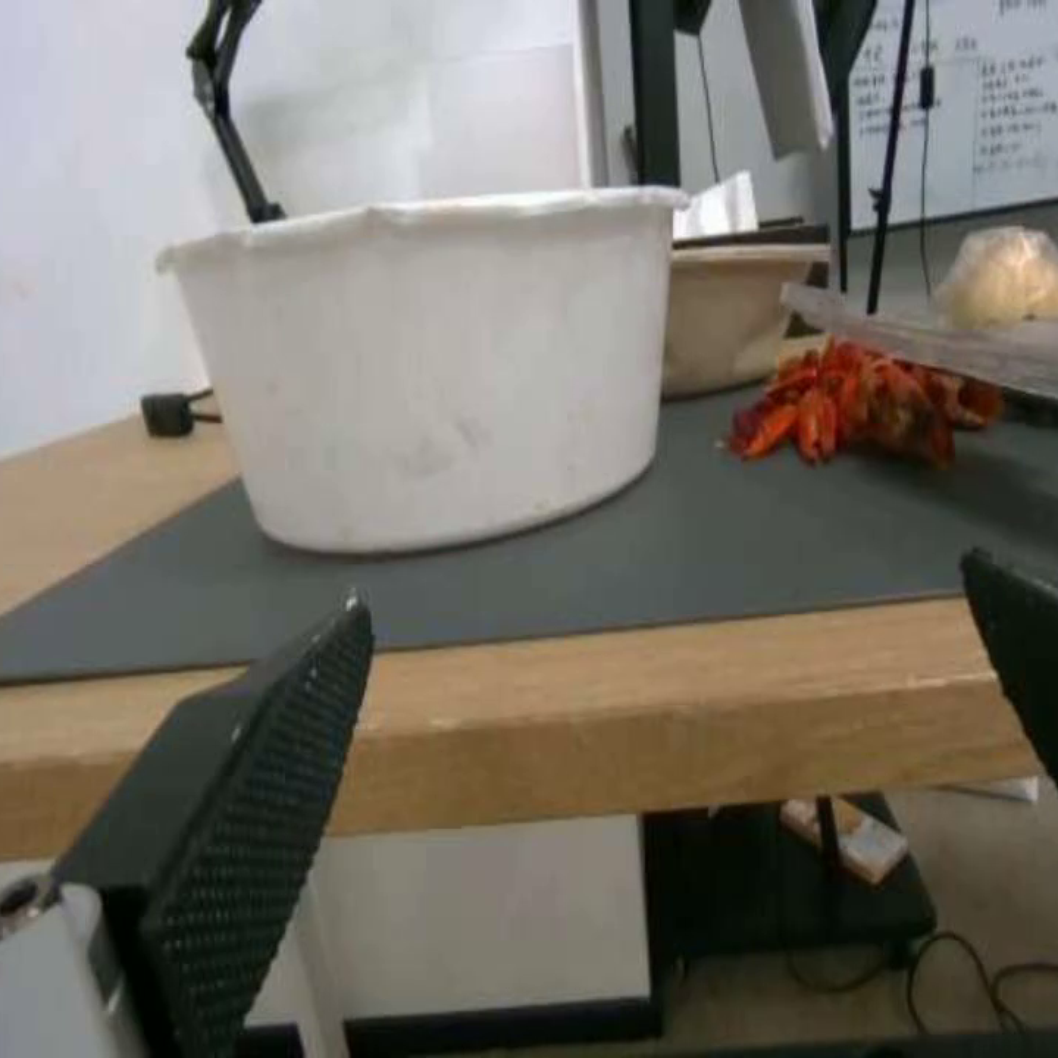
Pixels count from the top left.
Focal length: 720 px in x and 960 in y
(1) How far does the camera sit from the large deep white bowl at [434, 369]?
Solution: Somewhere near 24.7cm.
